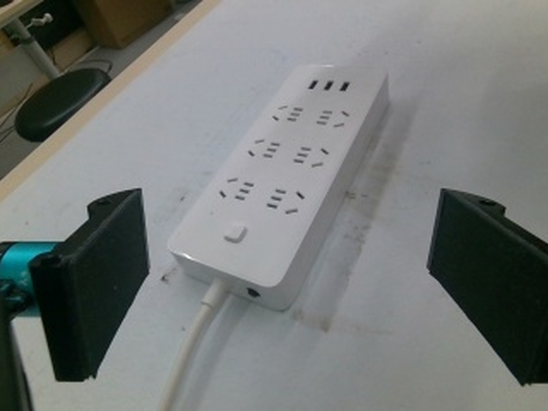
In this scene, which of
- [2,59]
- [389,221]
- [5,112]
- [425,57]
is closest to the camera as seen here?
[389,221]

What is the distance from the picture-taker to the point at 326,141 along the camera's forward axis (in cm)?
27.0

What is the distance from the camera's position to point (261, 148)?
0.927ft

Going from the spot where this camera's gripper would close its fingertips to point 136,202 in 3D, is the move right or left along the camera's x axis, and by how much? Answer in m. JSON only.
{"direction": "left", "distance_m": 0.040}

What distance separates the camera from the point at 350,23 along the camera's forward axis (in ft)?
1.430

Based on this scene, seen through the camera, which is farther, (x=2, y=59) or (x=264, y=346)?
(x=2, y=59)

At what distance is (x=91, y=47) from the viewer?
2505 mm

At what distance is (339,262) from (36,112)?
1.151 meters

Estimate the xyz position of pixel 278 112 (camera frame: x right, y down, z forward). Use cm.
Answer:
(0.3, -7.7, 30.6)

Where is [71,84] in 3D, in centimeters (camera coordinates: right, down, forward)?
(-62.7, -37.3, 111.2)

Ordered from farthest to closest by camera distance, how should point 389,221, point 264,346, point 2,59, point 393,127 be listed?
point 2,59 → point 393,127 → point 389,221 → point 264,346

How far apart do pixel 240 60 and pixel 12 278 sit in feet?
1.362

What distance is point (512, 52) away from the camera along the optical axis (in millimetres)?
331

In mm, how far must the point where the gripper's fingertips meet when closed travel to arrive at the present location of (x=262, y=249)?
110

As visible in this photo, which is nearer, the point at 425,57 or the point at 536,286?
the point at 536,286

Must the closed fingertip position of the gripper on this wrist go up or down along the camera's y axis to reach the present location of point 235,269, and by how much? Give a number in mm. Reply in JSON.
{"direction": "down", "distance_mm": 30}

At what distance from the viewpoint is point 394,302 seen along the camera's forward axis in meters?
0.214

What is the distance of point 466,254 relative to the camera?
9.4cm

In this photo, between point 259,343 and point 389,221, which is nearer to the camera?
point 259,343

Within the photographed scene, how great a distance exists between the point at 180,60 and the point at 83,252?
46.8 centimetres

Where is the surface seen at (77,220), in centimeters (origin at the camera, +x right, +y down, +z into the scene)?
(-17.7, 1.3, 32.6)

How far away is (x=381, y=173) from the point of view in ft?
0.909

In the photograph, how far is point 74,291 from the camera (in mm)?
67

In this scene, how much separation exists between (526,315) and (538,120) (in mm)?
258

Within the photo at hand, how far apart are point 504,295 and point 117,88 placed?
51.1 centimetres

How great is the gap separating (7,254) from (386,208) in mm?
225

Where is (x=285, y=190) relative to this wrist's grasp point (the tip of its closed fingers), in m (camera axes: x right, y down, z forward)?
(0.003, -0.017, 0.135)
